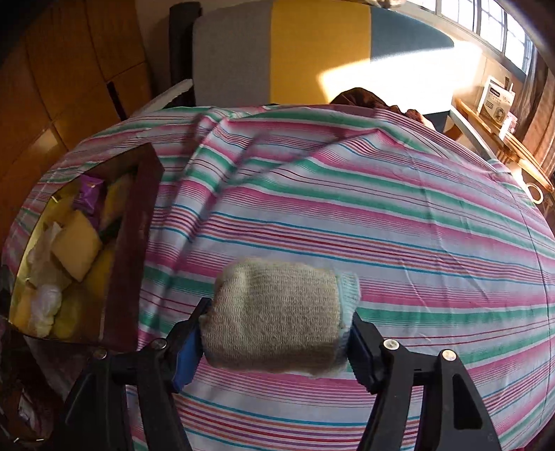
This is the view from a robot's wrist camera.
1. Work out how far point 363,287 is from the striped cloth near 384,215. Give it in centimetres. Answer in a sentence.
The distance separating point 363,287 and the striped cloth near 384,215 is roughly 9.7 centimetres.
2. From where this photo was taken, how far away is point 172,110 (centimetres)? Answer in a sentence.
The estimated depth of point 172,110 from the camera is 41.8 centimetres.
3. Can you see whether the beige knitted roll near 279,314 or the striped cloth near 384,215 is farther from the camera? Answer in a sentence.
Comparing the striped cloth near 384,215 and the beige knitted roll near 279,314, the more distant object is the striped cloth.
